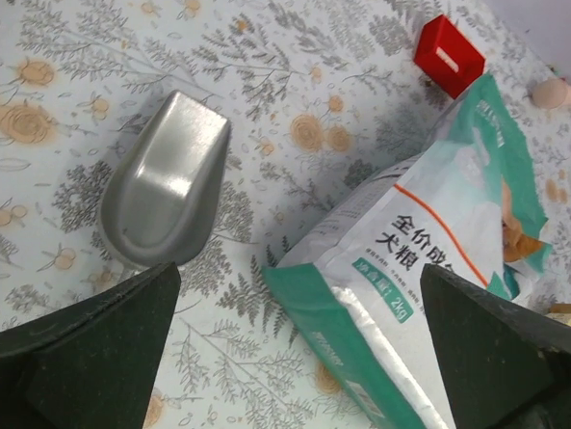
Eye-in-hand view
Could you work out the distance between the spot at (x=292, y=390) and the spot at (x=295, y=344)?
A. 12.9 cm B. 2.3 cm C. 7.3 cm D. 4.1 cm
D

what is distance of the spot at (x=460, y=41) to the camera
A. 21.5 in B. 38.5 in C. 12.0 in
A

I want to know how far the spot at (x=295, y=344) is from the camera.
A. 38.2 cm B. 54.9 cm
A

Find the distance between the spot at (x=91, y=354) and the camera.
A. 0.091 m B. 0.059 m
A

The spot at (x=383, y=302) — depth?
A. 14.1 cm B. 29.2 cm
B

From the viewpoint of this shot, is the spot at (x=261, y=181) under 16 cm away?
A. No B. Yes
A

